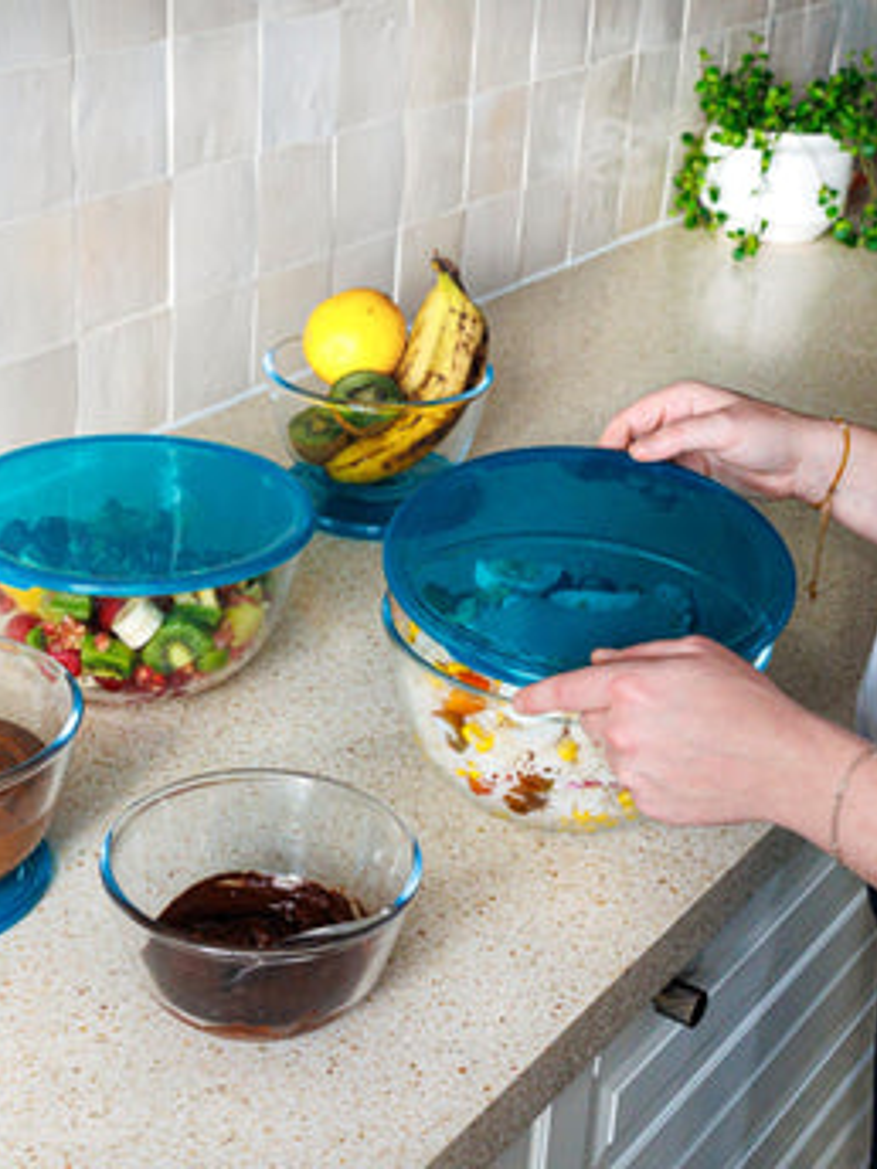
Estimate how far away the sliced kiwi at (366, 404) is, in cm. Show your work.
Endpoints: (337, 415), (399, 387)
Real size ≈ 5.3 cm
Size in the image = sqrt((399 - 337)^2 + (415 - 387)^2) = 68 px
Focal length ≈ 1740 px
Depth = focal length * real size / size in the image = 1740 * 5.3 / 68 = 135.6 cm
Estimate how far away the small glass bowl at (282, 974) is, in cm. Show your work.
Endpoints: (98, 875), (423, 875)
Real size ≈ 17.3 cm
Size in the image = 423 - 98 = 325 px
Depth = focal length * real size / size in the image = 1740 * 17.3 / 325 = 92.6 cm
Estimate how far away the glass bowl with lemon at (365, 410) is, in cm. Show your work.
Endpoints: (319, 304), (400, 504)
Real size ≈ 17.1 cm
Size in the image = sqrt((400 - 319)^2 + (504 - 304)^2) = 216 px
Depth = focal length * real size / size in the image = 1740 * 17.1 / 216 = 137.8 cm
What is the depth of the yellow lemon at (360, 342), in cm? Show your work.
Endpoints: (301, 336), (407, 336)
Real size ≈ 8.4 cm
Size in the image = 407 - 301 = 106 px
Depth = focal length * real size / size in the image = 1740 * 8.4 / 106 = 137.9 cm
